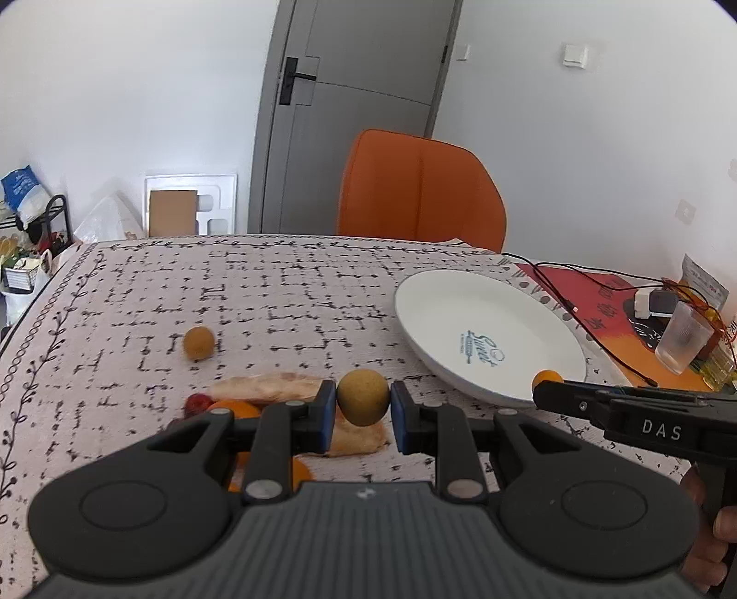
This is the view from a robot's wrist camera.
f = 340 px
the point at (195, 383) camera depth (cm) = 23
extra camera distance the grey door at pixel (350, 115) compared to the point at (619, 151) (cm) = 75
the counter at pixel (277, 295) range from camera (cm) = 34
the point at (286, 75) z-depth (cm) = 125
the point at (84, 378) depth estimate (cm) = 20
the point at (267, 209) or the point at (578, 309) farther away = point at (267, 209)
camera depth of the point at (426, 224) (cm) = 84
